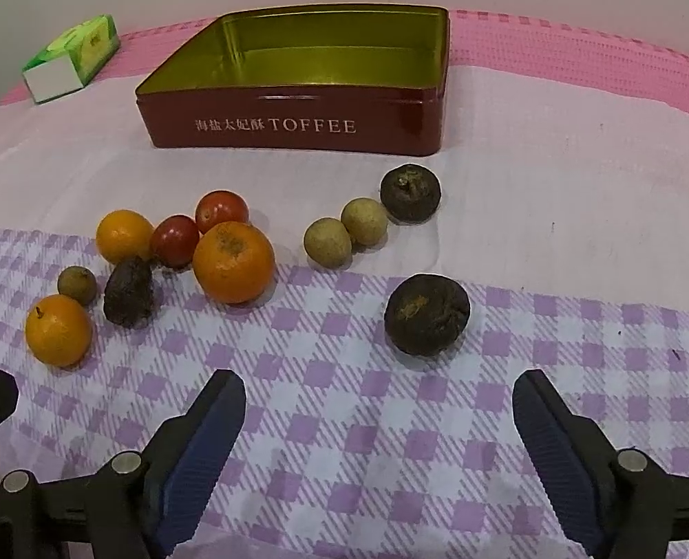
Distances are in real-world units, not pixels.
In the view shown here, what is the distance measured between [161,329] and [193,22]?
0.51 meters

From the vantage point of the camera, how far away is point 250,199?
10.19 inches

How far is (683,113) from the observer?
0.29 metres

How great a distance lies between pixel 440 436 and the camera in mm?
162

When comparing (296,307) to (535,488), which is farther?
(296,307)

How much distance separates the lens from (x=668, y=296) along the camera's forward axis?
7.26 inches

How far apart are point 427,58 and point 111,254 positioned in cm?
32.2

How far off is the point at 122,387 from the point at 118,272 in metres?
0.06

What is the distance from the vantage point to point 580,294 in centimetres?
19.3

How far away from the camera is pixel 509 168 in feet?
0.83

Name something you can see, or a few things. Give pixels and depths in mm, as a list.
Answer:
- counter (623, 126): 276 mm
- empty toffee tin (293, 126): 268 mm

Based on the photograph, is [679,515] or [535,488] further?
[535,488]

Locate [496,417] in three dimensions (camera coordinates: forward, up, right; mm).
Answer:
(164, -59, 63)

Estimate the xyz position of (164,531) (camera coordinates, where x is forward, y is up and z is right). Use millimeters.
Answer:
(64, -47, -34)

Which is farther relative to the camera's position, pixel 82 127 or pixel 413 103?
pixel 82 127

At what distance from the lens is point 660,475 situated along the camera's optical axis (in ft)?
0.20

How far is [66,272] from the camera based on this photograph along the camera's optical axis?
210 millimetres

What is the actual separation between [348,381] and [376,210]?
0.09 m
